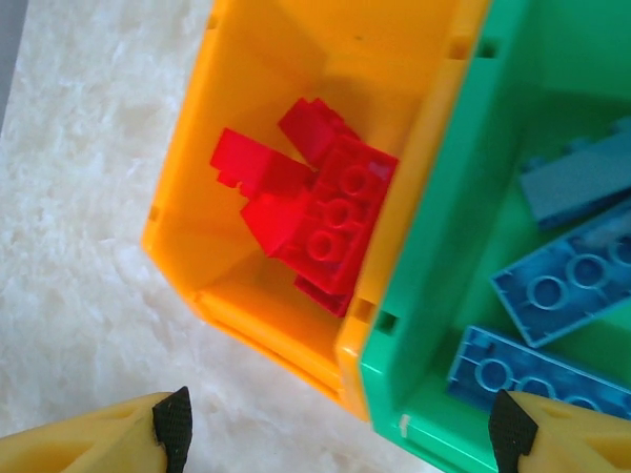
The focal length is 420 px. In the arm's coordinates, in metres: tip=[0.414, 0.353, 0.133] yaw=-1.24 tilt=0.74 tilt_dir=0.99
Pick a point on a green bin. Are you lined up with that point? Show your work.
Green bin: at (422, 346)
Where the gripper would land if it went straight down: (453, 358)
Error right in the image ≈ -0.003 m
Error up in the image ≈ 0.009 m
Image right, in the arm's axes = (cos(yaw), sin(yaw)) = (cos(-1.24), sin(-1.24)) = (0.325, -0.946)
Image up, in the arm's axes = (-sin(yaw), cos(yaw)) = (0.946, 0.325)
Move = error right × image right + error up × image up = -0.003 × (0.325, -0.946) + 0.009 × (0.946, 0.325) = (0.008, 0.006) m
New position = tip + move = (0.414, 0.353) + (0.008, 0.006) = (0.422, 0.359) m
Distance to move = √(0.008² + 0.006²) = 0.010 m
Lined up (within 0.02 m)? 0.010 < 0.02, so yes
